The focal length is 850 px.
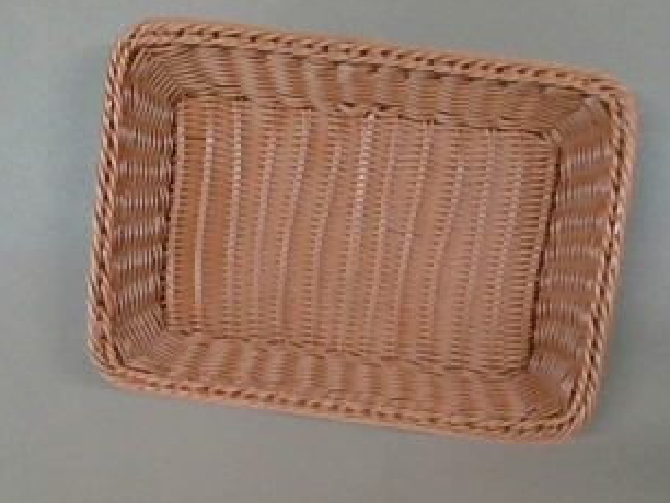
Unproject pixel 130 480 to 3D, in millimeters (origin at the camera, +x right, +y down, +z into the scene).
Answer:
(-157, 175, 633)

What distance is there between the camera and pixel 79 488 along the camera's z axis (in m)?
0.64

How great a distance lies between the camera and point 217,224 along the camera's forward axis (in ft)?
2.05

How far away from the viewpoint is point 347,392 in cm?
58.6

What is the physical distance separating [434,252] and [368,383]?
10.6 centimetres

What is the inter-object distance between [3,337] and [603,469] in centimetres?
46.1

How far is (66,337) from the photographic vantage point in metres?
0.63

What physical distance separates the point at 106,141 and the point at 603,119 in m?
0.32

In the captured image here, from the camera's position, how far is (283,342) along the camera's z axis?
2.054ft

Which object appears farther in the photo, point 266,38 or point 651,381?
point 651,381

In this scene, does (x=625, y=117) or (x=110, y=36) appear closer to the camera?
(x=625, y=117)

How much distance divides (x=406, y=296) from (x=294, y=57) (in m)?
0.18

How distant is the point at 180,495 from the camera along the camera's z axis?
0.63 m

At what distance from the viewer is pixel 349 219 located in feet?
2.04

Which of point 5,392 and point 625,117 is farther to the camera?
point 5,392

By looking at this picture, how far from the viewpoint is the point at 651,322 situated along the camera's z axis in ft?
2.02

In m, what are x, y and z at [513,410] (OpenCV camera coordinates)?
(0.123, 0.110, 0.579)

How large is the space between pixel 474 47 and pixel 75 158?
297mm

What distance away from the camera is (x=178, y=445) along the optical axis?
0.63 m

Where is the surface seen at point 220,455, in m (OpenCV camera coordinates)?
(-0.087, 0.155, 0.630)

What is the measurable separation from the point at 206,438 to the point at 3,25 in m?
0.34
